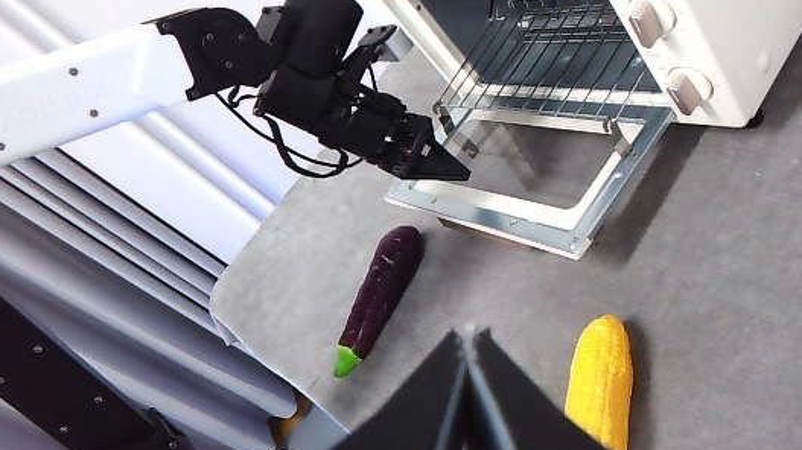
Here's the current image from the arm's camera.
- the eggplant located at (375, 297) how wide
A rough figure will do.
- roughly 4 centimeters
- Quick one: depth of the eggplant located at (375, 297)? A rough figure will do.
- 68 centimeters from the camera.
